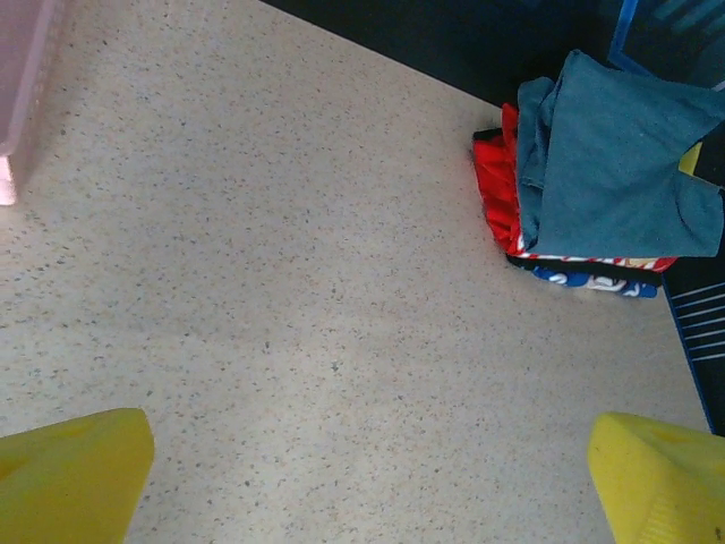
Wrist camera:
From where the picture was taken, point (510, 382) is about 49.3 cm away.
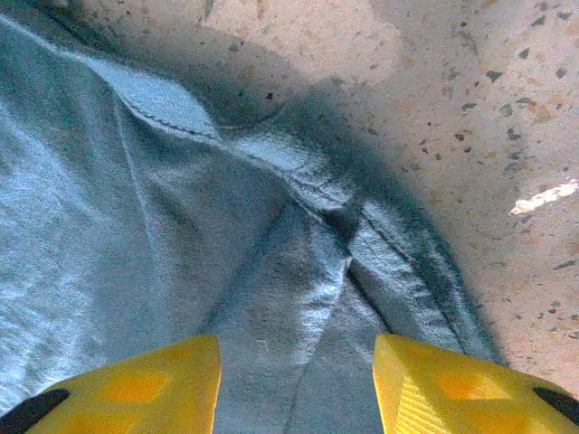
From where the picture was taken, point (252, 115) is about 9.1 cm away.
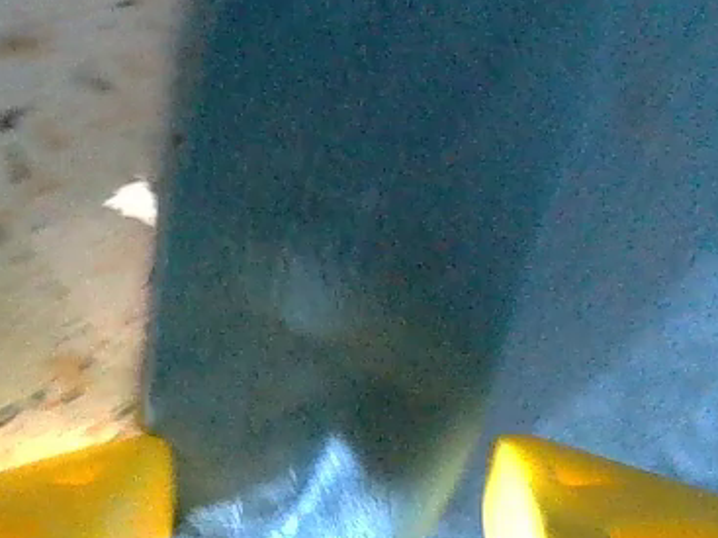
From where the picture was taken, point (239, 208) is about 7.5 cm away.
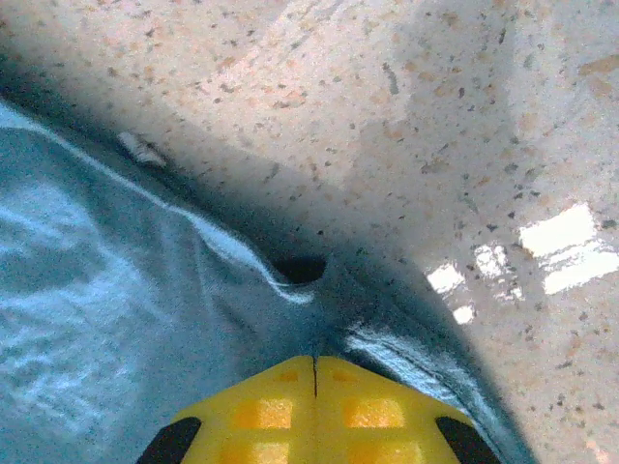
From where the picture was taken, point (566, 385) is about 11.5 cm away.
